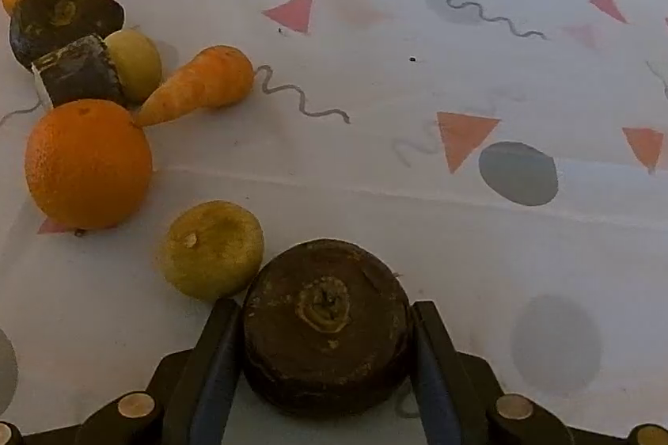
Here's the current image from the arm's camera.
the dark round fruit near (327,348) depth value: 10.1 cm
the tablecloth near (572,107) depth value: 18.3 cm
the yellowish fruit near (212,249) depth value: 11.7 cm
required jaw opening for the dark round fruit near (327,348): 3.7 cm
